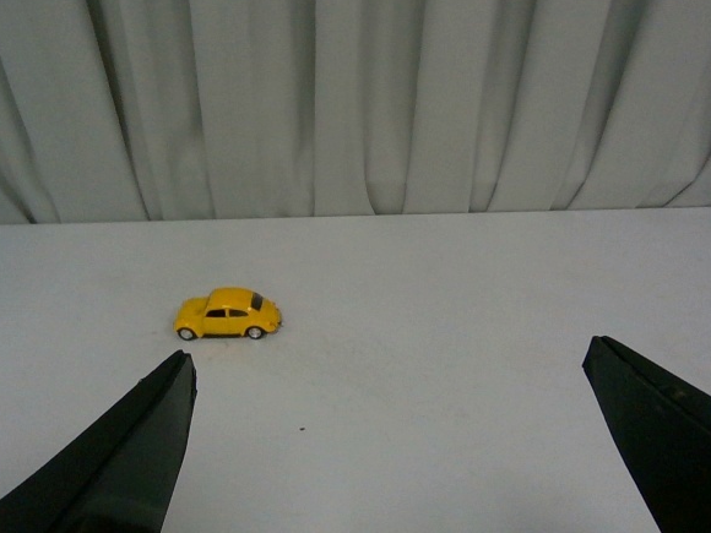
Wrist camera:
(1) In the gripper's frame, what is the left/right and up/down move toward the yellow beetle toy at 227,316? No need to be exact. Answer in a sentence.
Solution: It's 106 mm left and 220 mm down in the gripper's frame.
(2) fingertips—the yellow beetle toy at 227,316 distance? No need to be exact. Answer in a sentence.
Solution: The yellow beetle toy at 227,316 is 379 mm away.
